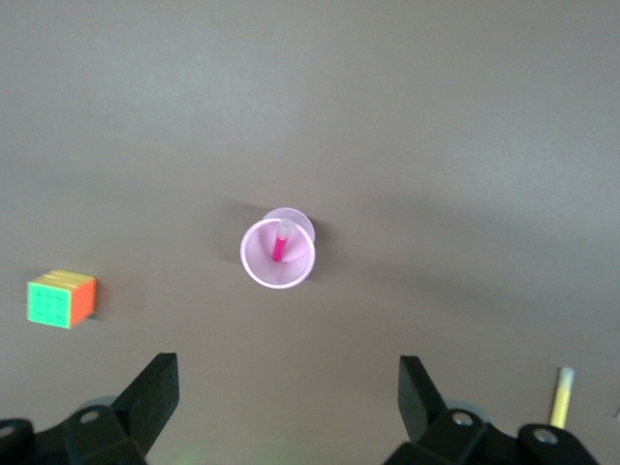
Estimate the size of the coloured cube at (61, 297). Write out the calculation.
Actual size ≈ 8.6 cm
Edge pixels: (58, 327), (64, 270)
Size in the image = √((64 − 58)² + (327 − 270)²) = 57 px
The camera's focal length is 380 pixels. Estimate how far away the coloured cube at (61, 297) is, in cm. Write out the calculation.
Distance from the camera = focal length × actual size / size in the image = 380 × 8.6 / 57 = 57.3 cm
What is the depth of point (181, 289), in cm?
57.6
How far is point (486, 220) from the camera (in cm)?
53.7
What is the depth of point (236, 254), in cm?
56.1
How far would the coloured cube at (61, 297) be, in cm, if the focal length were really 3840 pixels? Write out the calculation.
Distance from the camera = focal length × actual size / size in the image = 3840 × 8.6 / 57 = 579.4 cm
